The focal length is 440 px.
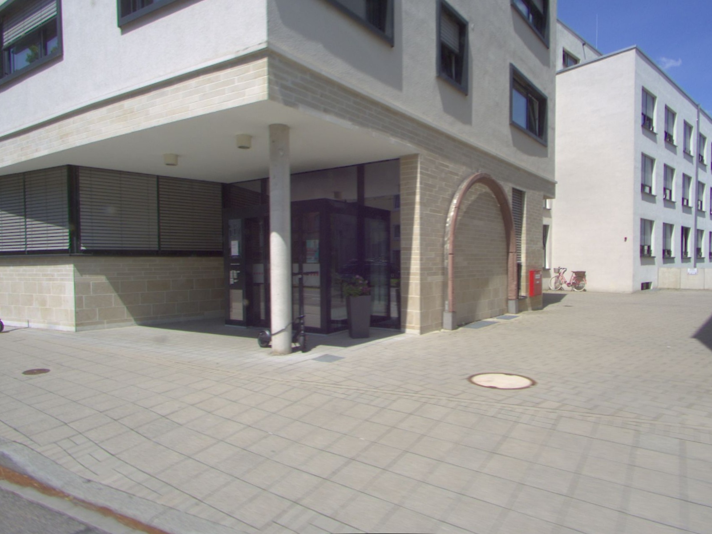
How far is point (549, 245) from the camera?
22.3 m

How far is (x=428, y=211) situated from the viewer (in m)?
8.40

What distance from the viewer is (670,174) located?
926 inches

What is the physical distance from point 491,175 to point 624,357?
5.46 metres

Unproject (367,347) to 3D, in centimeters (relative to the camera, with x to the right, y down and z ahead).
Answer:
(19, 124, 697)

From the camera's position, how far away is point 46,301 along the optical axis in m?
9.96

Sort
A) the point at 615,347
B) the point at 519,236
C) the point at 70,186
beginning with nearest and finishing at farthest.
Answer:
the point at 615,347 < the point at 70,186 < the point at 519,236

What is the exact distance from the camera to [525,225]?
12542 millimetres

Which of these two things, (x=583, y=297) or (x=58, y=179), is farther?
(x=583, y=297)

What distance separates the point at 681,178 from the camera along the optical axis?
24491 millimetres

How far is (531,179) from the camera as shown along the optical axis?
503 inches

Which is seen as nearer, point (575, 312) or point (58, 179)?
point (58, 179)

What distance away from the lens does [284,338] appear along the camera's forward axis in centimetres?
661

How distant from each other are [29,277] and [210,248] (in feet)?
12.6

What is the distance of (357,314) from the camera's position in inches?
310

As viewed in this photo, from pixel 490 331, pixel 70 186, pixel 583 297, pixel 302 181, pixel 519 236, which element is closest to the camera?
pixel 490 331

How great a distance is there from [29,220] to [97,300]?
2518mm

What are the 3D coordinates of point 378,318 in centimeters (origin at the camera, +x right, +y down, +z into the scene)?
(52, 113, 982)

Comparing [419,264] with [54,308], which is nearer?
[419,264]

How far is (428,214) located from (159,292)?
6.54 m

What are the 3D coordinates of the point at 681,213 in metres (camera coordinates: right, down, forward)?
(19.08, -2.99, 24.60)

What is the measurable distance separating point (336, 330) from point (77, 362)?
161 inches

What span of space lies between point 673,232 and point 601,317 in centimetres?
1705
